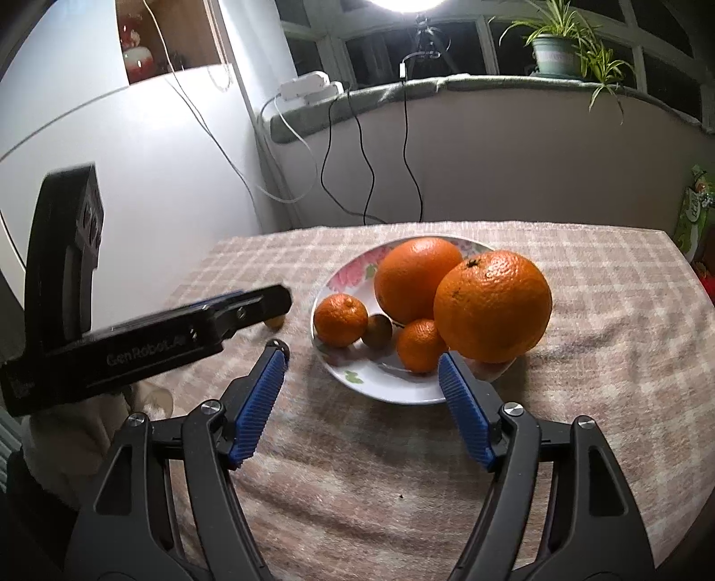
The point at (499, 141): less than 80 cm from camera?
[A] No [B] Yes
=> B
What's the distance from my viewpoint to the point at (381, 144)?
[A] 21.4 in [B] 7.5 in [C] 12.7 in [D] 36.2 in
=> A
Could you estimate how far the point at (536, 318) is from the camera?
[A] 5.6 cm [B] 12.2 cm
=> B
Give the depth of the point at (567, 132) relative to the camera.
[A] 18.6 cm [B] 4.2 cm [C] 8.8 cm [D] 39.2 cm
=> D
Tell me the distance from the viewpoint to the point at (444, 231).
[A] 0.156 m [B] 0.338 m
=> B
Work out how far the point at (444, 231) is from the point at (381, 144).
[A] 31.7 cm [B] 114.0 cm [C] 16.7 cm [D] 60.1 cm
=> A
